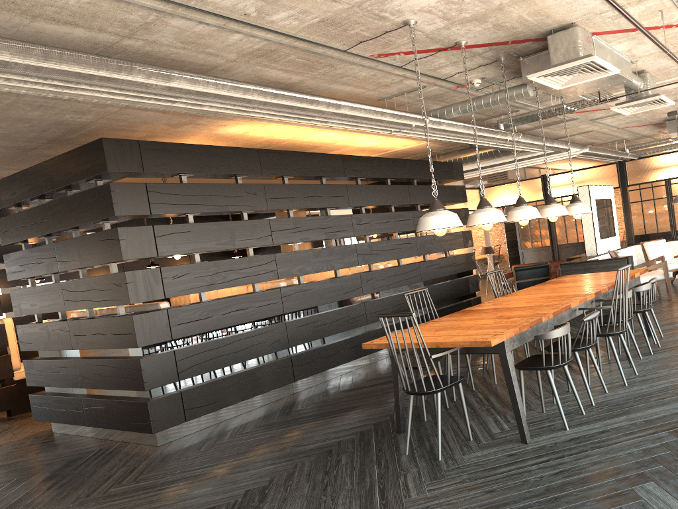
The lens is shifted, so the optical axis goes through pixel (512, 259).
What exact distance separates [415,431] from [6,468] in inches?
149

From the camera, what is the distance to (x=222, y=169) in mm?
5636

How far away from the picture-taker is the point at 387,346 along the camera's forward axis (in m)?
4.00

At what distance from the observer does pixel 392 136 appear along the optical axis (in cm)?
809

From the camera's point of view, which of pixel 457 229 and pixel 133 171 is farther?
pixel 457 229

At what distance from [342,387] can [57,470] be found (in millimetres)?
2486

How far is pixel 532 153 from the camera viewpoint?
31.0 feet

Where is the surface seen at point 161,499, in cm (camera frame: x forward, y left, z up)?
(373, 238, -162)

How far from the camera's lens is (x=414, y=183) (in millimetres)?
8473

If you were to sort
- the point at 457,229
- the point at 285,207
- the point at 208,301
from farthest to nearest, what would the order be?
the point at 457,229, the point at 285,207, the point at 208,301

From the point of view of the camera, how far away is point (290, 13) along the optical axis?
366cm

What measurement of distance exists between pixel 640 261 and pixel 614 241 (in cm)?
142

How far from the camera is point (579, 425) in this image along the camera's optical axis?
4025 mm

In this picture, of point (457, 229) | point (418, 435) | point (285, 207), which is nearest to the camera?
point (418, 435)

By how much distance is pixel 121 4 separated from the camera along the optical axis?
324cm

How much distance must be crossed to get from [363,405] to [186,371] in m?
1.65

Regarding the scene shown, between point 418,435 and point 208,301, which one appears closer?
point 418,435

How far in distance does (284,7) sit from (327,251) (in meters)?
3.60

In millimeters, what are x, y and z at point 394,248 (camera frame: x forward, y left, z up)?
(7769, 1675, 158)

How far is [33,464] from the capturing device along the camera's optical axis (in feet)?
16.1

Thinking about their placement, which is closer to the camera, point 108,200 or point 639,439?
point 639,439

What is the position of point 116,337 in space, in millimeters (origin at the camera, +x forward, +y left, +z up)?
(4968, 3583, -693)

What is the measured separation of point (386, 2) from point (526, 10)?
3.49ft
